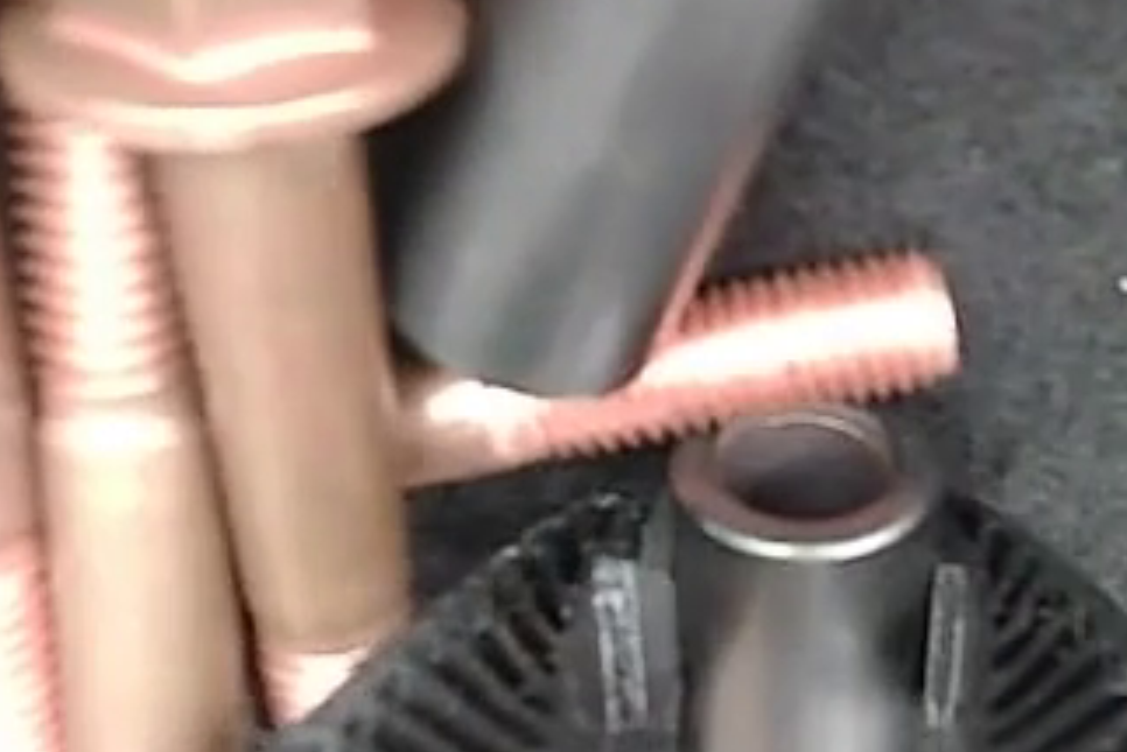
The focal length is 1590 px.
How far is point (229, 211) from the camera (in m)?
0.101
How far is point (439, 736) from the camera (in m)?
0.098
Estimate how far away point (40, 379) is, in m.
0.112
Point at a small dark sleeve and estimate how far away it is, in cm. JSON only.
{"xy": [810, 648], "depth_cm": 11.9}
